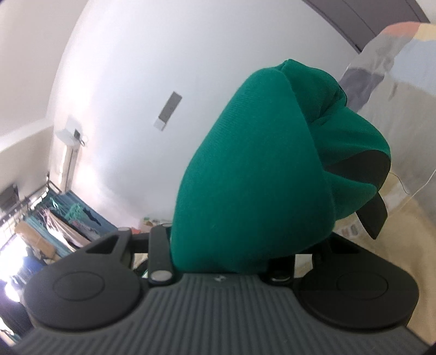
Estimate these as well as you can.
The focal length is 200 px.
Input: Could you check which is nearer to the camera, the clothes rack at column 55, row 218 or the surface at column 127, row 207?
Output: clothes rack at column 55, row 218
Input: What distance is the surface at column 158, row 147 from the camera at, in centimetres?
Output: 169.9
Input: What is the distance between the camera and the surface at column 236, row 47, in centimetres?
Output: 122.9
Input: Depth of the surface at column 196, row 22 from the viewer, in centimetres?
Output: 116.6
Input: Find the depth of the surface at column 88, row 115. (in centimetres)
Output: 160.9
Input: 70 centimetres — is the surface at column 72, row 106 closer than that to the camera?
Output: No
